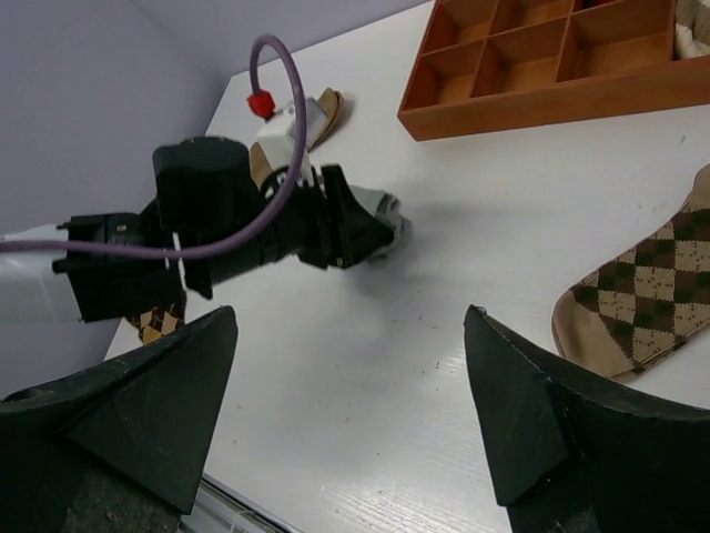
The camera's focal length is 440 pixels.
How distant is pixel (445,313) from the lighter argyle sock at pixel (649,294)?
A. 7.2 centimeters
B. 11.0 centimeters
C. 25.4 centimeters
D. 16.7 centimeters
D. 16.7 centimeters
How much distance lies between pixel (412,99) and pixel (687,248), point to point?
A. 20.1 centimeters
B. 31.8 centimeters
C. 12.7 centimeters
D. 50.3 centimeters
B. 31.8 centimeters
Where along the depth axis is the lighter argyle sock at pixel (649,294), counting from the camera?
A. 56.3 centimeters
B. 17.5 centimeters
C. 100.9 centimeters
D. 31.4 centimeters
D. 31.4 centimeters
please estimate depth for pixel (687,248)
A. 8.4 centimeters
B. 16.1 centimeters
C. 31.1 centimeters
C. 31.1 centimeters
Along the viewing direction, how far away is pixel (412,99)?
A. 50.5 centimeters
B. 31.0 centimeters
A. 50.5 centimeters
